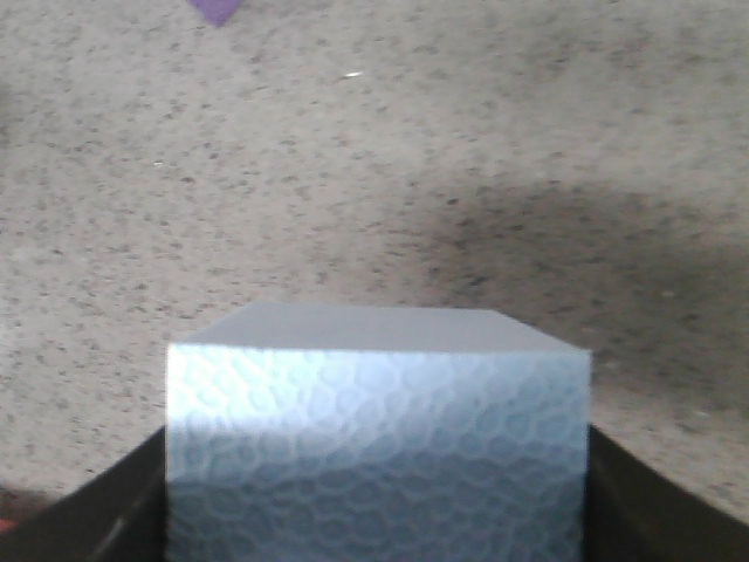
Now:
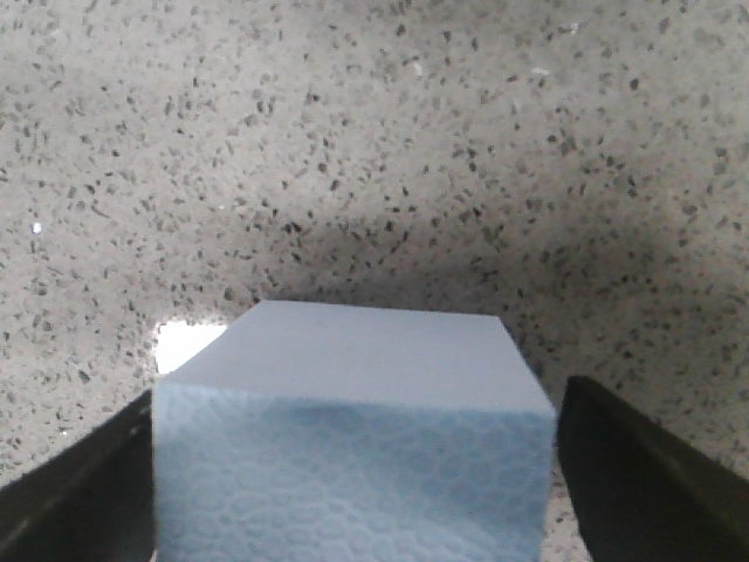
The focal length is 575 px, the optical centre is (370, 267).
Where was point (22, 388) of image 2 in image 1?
[25, 265]
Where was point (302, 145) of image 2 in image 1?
[199, 132]
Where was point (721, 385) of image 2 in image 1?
[429, 292]
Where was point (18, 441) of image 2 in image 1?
[17, 298]
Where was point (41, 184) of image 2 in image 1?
[54, 145]
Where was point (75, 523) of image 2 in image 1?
on the gripper
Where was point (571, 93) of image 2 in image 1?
[349, 112]
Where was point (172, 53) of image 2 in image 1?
[134, 76]
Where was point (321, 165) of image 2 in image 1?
[208, 144]
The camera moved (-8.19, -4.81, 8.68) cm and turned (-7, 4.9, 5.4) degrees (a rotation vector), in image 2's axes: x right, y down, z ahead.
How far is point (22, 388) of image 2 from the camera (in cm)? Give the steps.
Match in image 1: (25, 265)
Lens distortion: small
Without the rotation = (25, 265) rotated by (7, -4.9, -5.4) degrees = (-49, 229)
Shift in y = 229 - 388 = -159 px
Pixels from centre = 229 - 267 = -38 px
Depth = (focal length * move down - pixels from centre * move ahead) / shift = (575 * (-4.81) - (-38) * 8.68) / (-159) = (-2765.75 - (-329.84)) / (-159) = -2435.91 / (-159) = 15.3 cm
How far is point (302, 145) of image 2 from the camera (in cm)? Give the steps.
Match in image 1: (199, 132)
Lens distortion: small
Without the rotation = (199, 132) rotated by (7, -4.9, -5.4) degrees = (120, 70)
Shift in x = 120 - 302 = -182 px
Pixels from centre = 120 - 370 = -250 px
Depth = (focal length * move right - pixels from centre * move ahead) / shift = (575 * (-8.19) - (-250) * 8.68) / (-182) = (-4709.25 - (-2170)) / (-182) = -2539.25 / (-182) = 14.0 cm
